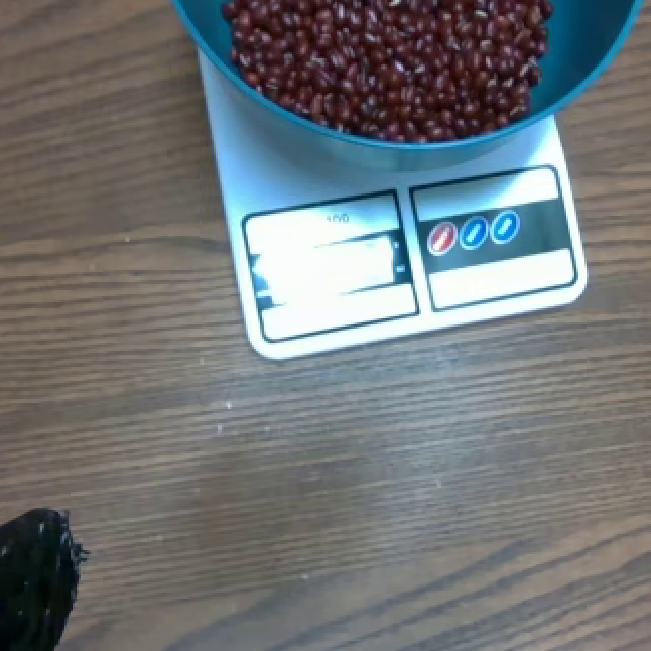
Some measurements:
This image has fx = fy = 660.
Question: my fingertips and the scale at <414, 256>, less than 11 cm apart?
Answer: No.

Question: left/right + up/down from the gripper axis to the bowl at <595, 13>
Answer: Right 7.5 cm, up 6.8 cm.

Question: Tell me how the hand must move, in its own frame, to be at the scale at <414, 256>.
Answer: Right 0.9 cm, down 3.0 cm, forward 19.9 cm.

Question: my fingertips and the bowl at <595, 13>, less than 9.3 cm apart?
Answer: No.

